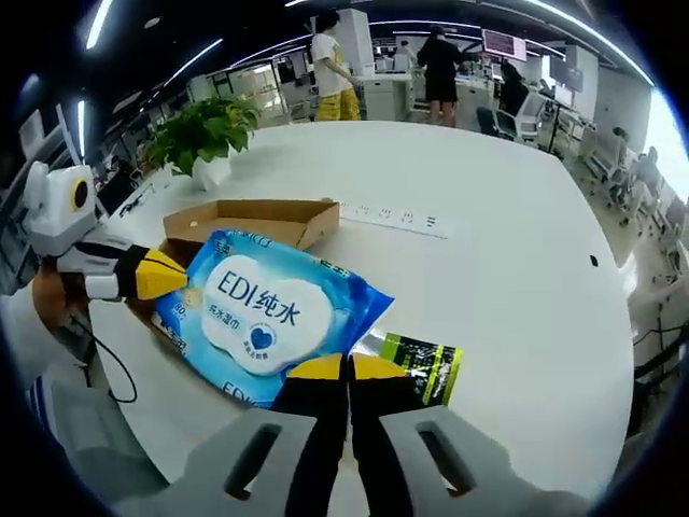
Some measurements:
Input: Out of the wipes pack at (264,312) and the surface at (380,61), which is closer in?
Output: the wipes pack at (264,312)
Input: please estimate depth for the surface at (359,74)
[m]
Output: 2.833 meters.
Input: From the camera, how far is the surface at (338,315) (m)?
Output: I'd estimate 0.134 meters.
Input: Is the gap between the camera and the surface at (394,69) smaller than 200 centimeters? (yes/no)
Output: No.
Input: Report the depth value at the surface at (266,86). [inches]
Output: Its depth is about 171.1 inches.
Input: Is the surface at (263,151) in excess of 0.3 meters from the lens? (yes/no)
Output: Yes.
